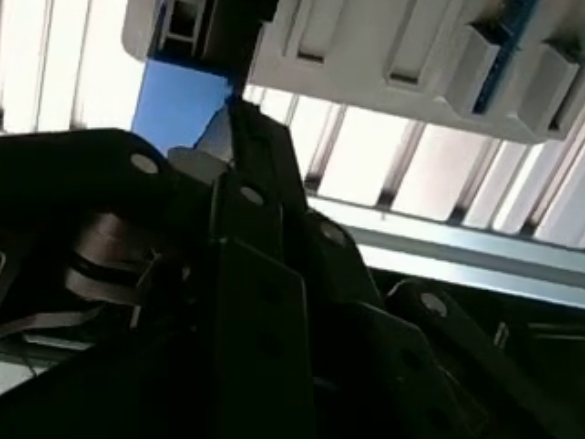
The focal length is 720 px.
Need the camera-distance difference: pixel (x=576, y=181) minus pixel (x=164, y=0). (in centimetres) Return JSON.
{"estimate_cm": 22.2}
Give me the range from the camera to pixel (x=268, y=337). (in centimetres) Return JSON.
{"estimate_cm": 8.4}
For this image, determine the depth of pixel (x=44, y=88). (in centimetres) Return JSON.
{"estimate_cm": 32.4}
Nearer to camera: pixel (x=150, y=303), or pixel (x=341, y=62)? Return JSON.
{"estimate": "pixel (x=150, y=303)"}
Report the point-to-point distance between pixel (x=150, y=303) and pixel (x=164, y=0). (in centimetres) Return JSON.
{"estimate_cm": 8.1}
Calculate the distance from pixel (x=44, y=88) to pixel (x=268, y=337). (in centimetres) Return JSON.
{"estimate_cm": 27.5}
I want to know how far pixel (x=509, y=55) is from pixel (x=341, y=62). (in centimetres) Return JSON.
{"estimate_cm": 6.8}
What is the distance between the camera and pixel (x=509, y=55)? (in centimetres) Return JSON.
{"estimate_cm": 30.5}
